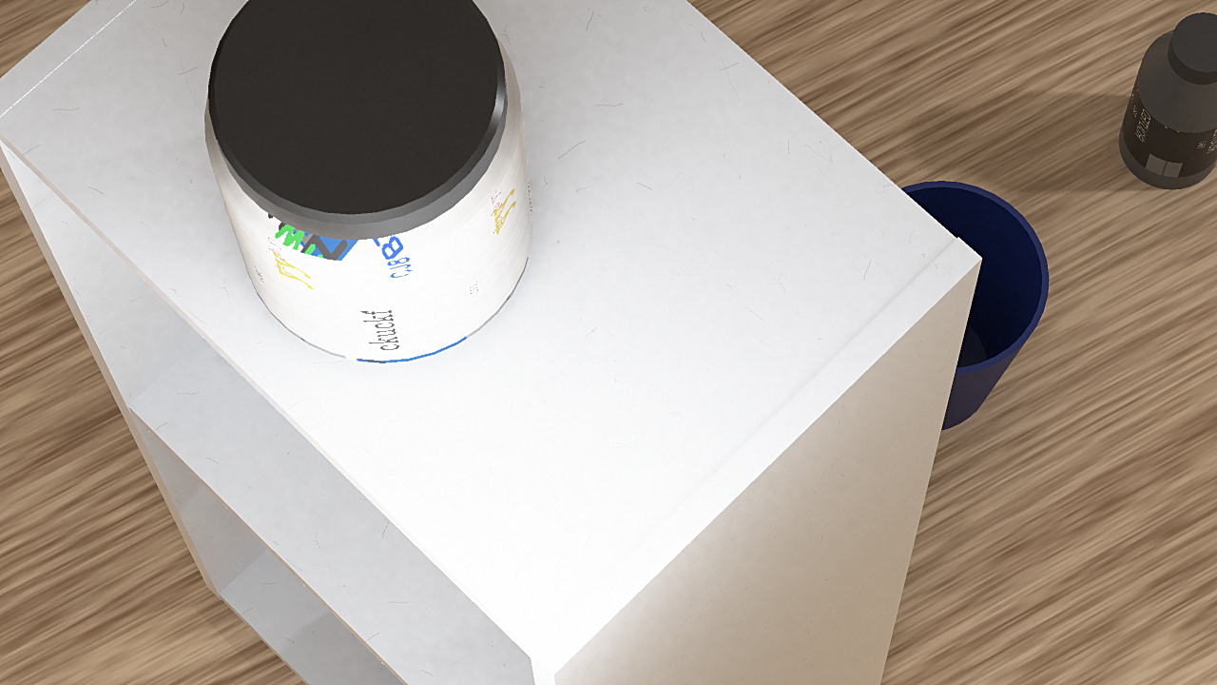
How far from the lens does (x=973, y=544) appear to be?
57.20 inches

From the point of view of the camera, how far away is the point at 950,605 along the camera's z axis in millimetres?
1443

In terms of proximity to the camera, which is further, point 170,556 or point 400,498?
point 170,556

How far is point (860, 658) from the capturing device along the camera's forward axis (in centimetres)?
131.3

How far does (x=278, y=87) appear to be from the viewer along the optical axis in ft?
2.788

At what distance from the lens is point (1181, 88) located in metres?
1.432

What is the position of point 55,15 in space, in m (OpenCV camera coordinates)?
(-0.274, -0.162, 1.559)

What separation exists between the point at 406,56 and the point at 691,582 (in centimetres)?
19.7

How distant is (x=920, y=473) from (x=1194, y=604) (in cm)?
36.9

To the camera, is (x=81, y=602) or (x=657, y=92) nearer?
(x=657, y=92)

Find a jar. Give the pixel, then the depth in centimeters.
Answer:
[372, 169], 84.0 centimeters

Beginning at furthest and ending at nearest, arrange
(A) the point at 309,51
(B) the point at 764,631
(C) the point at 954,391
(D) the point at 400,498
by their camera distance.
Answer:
(C) the point at 954,391
(B) the point at 764,631
(D) the point at 400,498
(A) the point at 309,51

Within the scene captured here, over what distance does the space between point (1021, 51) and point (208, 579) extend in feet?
1.550

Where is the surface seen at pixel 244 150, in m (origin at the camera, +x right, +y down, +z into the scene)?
(-0.098, -0.051, 0.843)

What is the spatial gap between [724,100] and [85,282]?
26.1 cm

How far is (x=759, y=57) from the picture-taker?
1.543 metres

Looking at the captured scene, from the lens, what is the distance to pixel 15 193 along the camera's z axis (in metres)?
1.025

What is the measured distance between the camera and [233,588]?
1.442 meters
